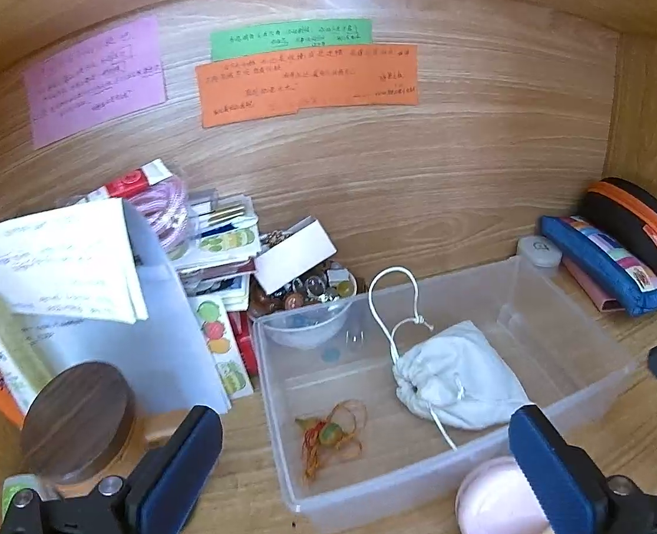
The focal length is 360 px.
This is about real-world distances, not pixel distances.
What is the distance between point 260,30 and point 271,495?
379mm

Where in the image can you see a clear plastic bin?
(572,392)

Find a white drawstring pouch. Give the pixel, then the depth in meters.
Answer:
(455,378), 0.253 meters

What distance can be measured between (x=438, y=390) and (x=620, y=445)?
178 millimetres

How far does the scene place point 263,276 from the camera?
0.312 m

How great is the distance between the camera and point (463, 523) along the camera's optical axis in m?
0.160

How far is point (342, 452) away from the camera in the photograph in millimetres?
248

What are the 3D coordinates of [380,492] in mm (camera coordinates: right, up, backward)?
(26, -123, -170)

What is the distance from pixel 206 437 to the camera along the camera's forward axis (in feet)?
0.309

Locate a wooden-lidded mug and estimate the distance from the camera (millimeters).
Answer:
[77,422], 156 millimeters

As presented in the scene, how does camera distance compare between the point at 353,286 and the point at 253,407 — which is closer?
the point at 253,407

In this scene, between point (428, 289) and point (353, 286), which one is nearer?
point (428, 289)

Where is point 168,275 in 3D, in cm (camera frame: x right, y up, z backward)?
(-10.6, -0.3, -22.4)

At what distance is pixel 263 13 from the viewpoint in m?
0.261

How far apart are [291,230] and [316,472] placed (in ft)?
0.762

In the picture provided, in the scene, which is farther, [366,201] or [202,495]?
[366,201]

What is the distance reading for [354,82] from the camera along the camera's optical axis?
0.315 m

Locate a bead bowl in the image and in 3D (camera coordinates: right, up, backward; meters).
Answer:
[309,317], at (-0.016, -0.041, -0.297)

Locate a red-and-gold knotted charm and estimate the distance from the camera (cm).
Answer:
(331, 433), 24.8 cm

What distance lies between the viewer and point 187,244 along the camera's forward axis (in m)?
0.262

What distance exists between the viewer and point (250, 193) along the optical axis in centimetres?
34.9

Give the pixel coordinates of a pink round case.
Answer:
[494, 507]

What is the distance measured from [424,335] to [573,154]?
338 mm
